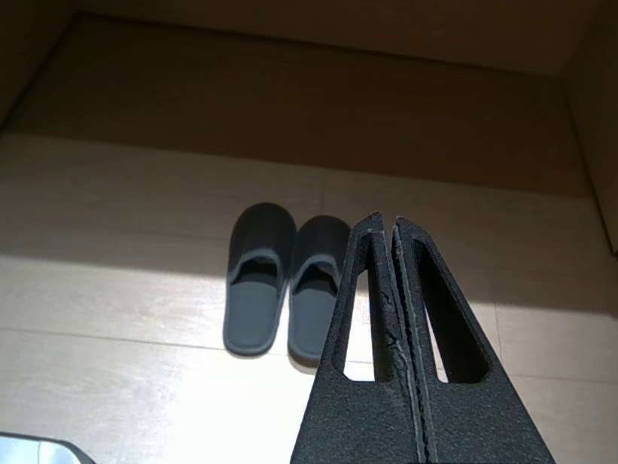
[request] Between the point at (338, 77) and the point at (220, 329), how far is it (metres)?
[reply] 0.643 metres
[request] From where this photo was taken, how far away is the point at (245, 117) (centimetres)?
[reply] 101.6 centimetres
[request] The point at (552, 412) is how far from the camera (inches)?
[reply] 27.3 inches
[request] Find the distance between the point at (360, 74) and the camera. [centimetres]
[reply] 111.4 centimetres
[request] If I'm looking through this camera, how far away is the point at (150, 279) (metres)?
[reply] 0.799 metres
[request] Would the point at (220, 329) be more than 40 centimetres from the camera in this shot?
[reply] yes
